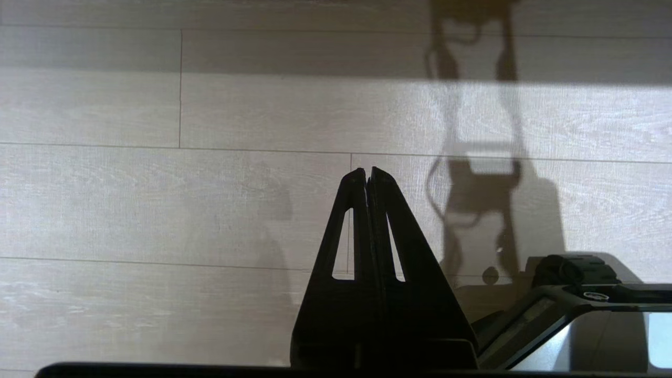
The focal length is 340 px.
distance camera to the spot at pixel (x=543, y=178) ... 0.550 meters
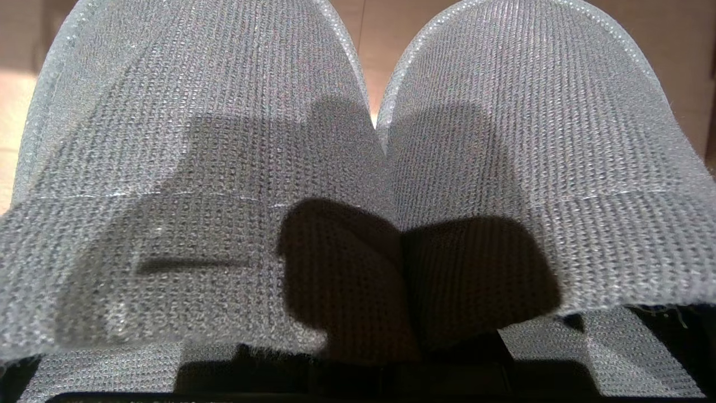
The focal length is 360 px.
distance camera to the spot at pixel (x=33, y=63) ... 0.527 meters
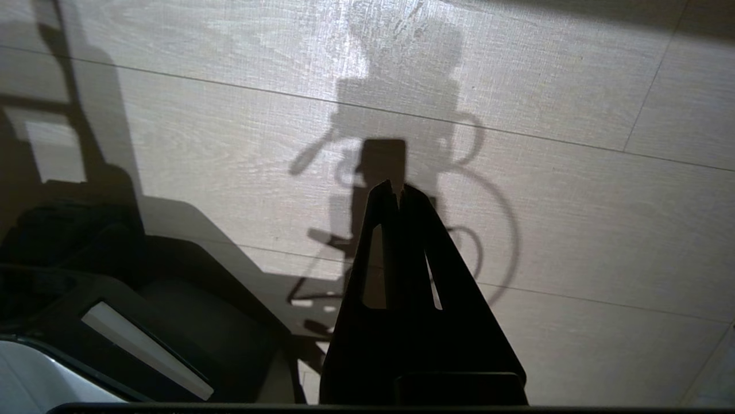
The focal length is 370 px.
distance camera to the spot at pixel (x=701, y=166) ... 0.410 meters
